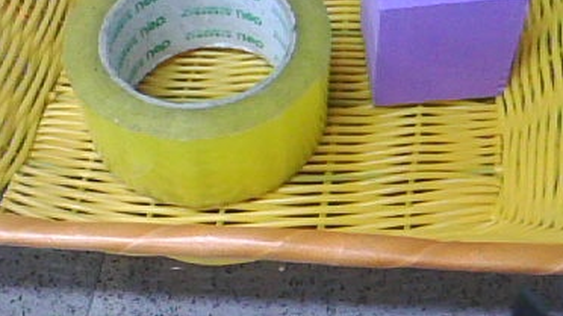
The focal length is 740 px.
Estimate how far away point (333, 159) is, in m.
0.329
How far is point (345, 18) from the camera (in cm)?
38.2
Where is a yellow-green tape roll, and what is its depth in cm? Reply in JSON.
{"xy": [212, 153], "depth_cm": 28.4}
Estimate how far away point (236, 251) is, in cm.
24.2
